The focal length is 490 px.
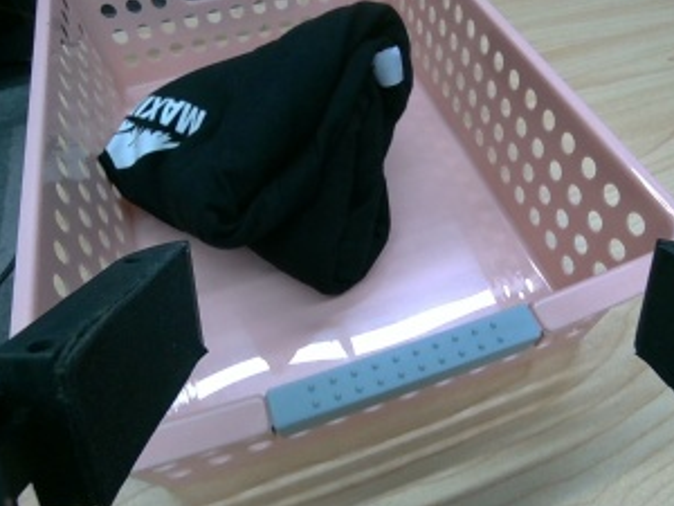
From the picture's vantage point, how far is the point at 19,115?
1369 mm

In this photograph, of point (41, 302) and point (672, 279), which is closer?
point (672, 279)

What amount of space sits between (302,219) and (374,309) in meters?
0.06

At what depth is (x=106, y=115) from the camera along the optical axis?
295 mm

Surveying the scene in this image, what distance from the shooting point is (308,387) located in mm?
130

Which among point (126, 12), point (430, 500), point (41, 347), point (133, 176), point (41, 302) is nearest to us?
point (41, 347)

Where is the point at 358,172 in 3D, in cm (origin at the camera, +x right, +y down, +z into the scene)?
(1.0, -3.5, 21.3)

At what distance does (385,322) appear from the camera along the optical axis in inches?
9.05

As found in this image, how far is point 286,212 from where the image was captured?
0.20 metres

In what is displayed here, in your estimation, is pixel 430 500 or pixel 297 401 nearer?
pixel 297 401

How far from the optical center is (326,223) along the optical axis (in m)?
0.21

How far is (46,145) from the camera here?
0.20 metres

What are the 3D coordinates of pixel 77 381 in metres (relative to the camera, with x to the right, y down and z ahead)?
(-0.033, 0.016, 0.064)

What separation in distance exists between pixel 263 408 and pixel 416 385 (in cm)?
4.2

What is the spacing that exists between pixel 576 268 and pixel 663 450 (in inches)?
3.23

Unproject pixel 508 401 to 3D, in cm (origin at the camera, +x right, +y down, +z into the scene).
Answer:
(7.5, 6.4, 20.5)

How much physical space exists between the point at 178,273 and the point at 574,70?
0.34m

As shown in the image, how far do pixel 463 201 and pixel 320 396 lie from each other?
171 mm

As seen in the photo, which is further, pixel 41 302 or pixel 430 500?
pixel 430 500

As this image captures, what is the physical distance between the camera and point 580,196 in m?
0.20

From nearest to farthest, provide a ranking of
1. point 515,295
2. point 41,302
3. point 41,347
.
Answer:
point 41,347
point 41,302
point 515,295

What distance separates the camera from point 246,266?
0.836ft

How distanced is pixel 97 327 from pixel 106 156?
0.695 ft
